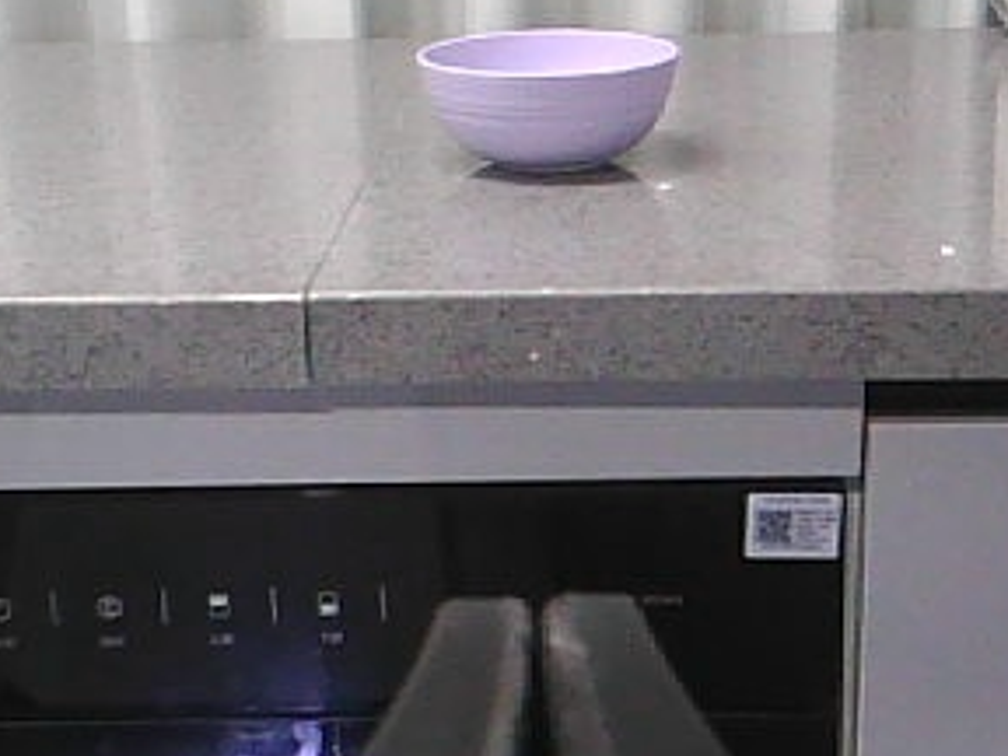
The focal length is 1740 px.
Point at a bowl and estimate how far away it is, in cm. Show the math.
Position in the image: (568, 99)
Endpoints: (432, 99), (666, 99)
Apparent span = 666 - 432 = 234 px
Actual span ~ 11.6 cm
Depth = focal length * actual span / apparent span = 1740 * 11.6 / 234 = 86.3 cm
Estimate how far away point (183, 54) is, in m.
1.244
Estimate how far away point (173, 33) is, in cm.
132.2
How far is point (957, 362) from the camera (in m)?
0.693
